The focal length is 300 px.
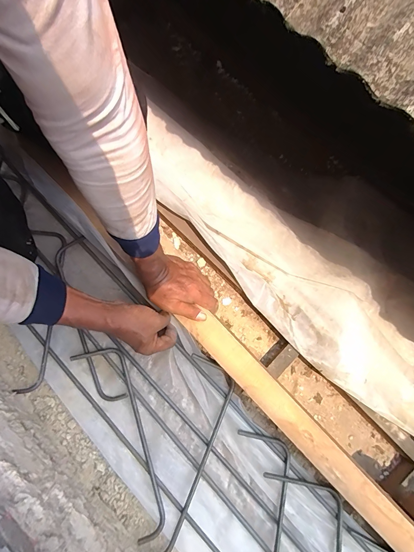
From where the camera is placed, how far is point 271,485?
0.546 metres

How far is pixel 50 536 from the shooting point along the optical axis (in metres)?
0.380

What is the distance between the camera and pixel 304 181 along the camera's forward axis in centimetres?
96.5

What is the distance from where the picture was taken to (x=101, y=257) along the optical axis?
64.3 cm

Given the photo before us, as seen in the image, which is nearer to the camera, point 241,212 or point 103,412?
point 103,412

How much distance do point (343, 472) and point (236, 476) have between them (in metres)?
0.184

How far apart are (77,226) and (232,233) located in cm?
44.5

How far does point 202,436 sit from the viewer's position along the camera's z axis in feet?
1.877

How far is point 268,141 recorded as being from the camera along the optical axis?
1.022 meters

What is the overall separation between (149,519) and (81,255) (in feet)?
1.681

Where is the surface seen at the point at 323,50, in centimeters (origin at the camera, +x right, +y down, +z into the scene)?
(15.3, -29.6, 40.1)

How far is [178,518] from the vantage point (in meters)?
0.524

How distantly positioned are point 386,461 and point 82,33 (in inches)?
40.38

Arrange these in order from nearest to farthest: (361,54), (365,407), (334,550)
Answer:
(361,54) → (334,550) → (365,407)

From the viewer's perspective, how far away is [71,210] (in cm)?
58.1

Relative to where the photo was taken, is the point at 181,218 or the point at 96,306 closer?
the point at 96,306

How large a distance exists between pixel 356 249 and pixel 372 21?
0.528 meters

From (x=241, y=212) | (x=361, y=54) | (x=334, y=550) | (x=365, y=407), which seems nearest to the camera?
(x=361, y=54)

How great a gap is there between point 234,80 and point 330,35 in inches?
30.46

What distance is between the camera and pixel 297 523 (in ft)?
1.758

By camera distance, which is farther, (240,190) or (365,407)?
(240,190)

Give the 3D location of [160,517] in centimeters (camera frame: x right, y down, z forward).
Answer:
(-8.0, 41.0, 51.8)

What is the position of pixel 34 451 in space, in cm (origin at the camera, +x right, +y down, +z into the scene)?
(-26.8, 27.4, 47.4)
